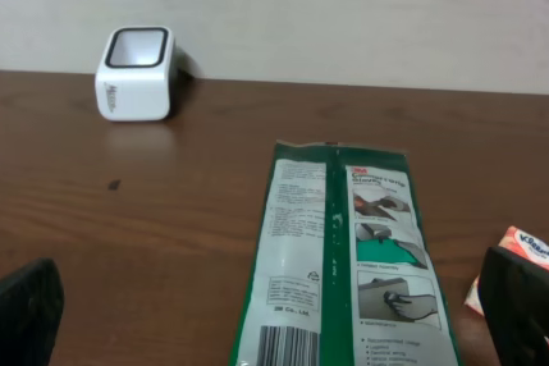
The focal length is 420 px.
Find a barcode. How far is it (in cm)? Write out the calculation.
Position in the image: (289, 344)
Edge pixels: (259, 348), (318, 348)
Size in the image = 318 − 259 = 59 px
Physical size ≈ 3.5 cm
Depth = focal length × physical size ÷ size in the image = 420 × 3.5 ÷ 59 = 24.9 cm
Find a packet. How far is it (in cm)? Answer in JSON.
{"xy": [347, 312], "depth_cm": 26.6}
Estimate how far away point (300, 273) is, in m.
0.291
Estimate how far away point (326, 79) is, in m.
0.620
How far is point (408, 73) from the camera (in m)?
0.598
